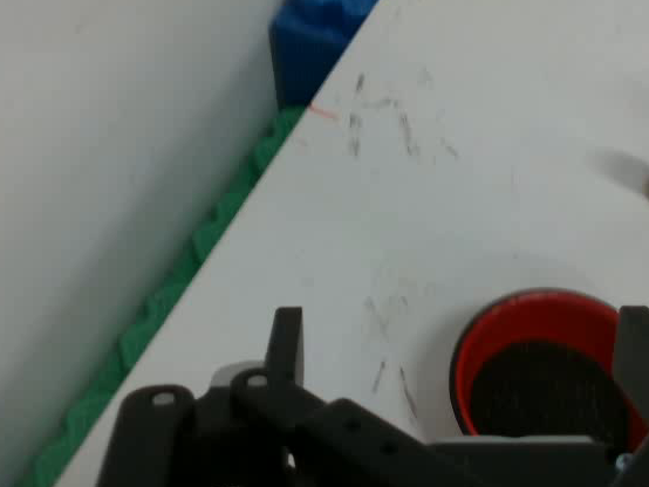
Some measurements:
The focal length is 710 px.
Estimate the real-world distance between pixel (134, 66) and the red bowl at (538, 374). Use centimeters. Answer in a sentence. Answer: The estimated distance from the red bowl at (538, 374) to pixel (134, 66) is 52 cm.
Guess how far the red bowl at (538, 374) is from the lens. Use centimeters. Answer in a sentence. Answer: The red bowl at (538, 374) appears at a camera distance of 53 cm.
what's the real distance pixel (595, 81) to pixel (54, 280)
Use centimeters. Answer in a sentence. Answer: Pixel (54, 280) lies at a distance from pixel (595, 81) of about 60 cm.
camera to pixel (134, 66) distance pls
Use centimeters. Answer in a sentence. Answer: The distance between the lens and pixel (134, 66) is 77 cm.
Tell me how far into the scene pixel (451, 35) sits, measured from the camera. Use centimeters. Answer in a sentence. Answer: The range from the camera to pixel (451, 35) is 74 cm.
